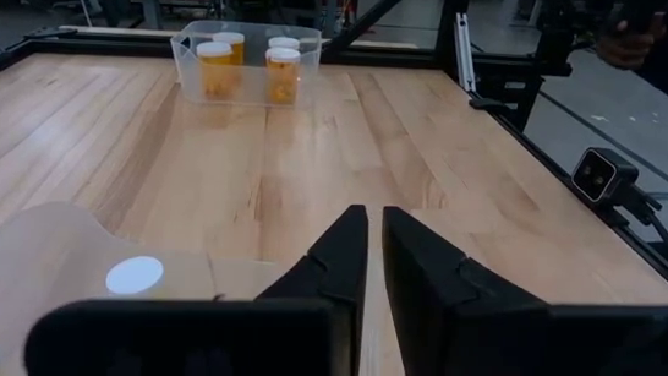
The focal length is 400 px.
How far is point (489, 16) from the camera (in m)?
3.998
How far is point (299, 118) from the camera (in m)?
0.542
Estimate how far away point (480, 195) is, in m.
0.417
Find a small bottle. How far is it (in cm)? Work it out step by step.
Location: (283, 58)
Opposite edges: (283, 48), (283, 103)
Apparent span = 103 - 48 = 55 px
Actual span ≈ 7.4 cm
Depth = focal length × actual span / apparent span = 400 × 7.4 / 55 = 53.8 cm
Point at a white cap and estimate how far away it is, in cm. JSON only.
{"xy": [136, 273], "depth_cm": 20.6}
